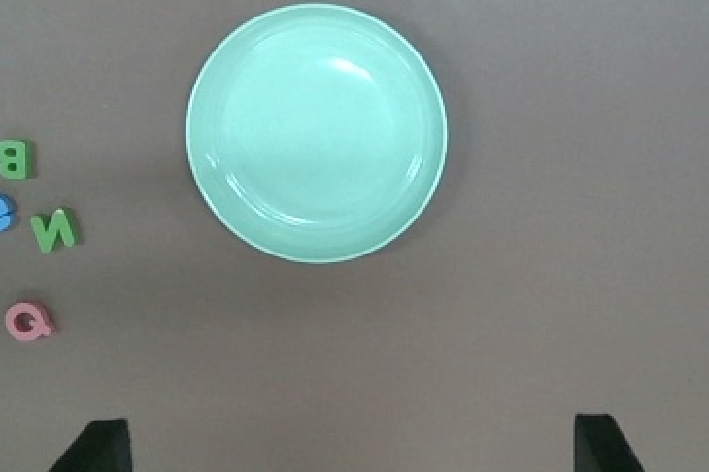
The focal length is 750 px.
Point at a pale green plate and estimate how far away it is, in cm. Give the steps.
Pixel: (315, 133)
Edge pixels: (187, 134), (447, 134)
Apparent size = 447 - 187 = 260 px
Actual size ≈ 19.8 cm
Distance = focal length * actual size / apparent size = 750 * 19.8 / 260 = 57.1 cm
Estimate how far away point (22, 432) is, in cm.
63.5
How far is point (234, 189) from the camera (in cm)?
59.3
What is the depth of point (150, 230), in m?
0.608
